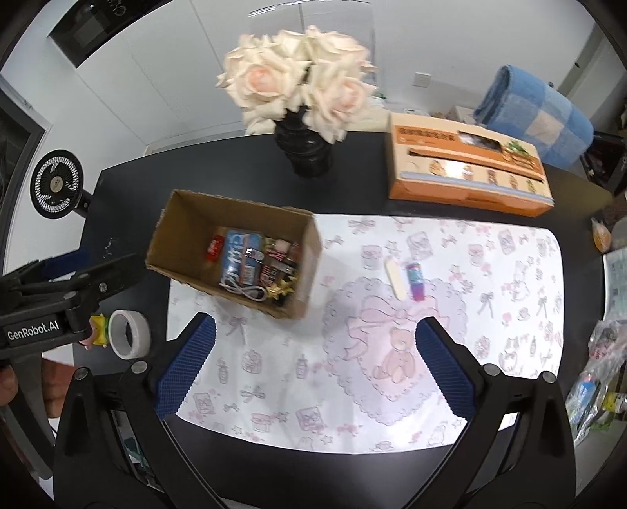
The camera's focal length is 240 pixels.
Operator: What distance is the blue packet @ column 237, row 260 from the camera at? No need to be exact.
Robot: About 33 cm
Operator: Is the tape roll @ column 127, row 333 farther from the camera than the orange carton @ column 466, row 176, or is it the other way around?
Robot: The tape roll
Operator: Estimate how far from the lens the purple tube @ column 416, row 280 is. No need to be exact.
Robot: About 33 cm
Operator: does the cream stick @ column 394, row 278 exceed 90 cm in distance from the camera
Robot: No
